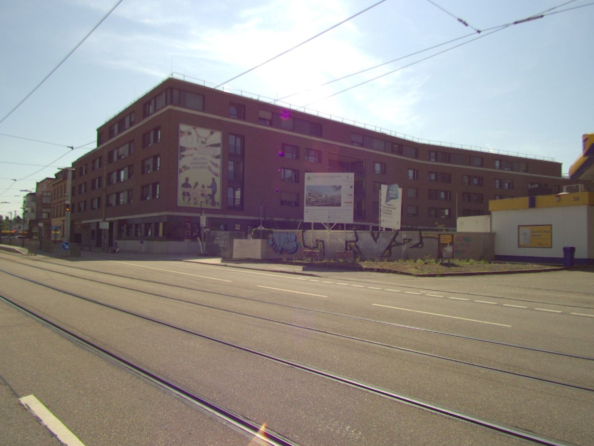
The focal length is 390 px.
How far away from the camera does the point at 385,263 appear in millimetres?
21606

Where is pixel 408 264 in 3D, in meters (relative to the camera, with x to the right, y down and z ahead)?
(5.83, 2.14, 20.96)

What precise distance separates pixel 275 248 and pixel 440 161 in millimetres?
50251

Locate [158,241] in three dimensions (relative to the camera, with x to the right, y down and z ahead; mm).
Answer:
(-13659, 1751, 37423)

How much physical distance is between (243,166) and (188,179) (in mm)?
6936

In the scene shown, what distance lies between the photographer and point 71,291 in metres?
10.3

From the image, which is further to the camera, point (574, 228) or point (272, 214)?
point (272, 214)

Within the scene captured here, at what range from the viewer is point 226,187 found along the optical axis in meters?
42.4

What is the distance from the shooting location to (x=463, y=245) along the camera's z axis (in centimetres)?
2381

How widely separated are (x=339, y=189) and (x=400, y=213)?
1704cm

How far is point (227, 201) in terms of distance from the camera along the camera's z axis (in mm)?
42383

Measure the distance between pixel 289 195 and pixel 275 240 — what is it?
2305 cm

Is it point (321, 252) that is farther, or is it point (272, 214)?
point (272, 214)

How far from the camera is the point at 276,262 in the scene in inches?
940

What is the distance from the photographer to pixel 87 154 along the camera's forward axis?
66.0 metres

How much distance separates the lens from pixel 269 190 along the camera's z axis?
151ft

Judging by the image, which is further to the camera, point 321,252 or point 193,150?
point 193,150

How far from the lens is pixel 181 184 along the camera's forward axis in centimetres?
3917

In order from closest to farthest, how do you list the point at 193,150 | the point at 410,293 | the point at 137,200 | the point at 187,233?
the point at 410,293 → the point at 187,233 → the point at 193,150 → the point at 137,200

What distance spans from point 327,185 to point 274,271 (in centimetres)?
696

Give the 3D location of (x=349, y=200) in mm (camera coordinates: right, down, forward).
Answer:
(3150, -1337, 23864)

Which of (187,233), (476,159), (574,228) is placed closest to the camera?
(574,228)

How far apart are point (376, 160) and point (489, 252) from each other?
119ft
